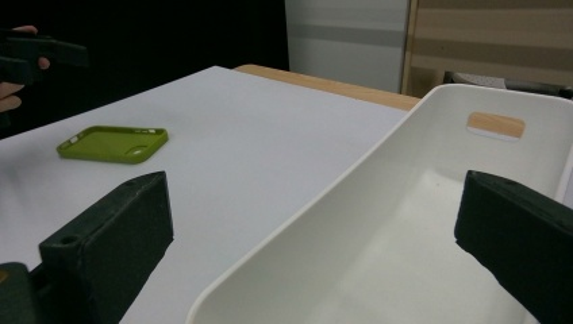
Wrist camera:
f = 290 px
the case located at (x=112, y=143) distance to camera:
43 centimetres.
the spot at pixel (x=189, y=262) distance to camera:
24 centimetres.
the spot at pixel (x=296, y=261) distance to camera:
16 centimetres.
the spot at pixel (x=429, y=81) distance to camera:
171 centimetres.
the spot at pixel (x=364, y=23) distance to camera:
146 centimetres.
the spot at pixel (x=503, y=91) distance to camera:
23 centimetres.
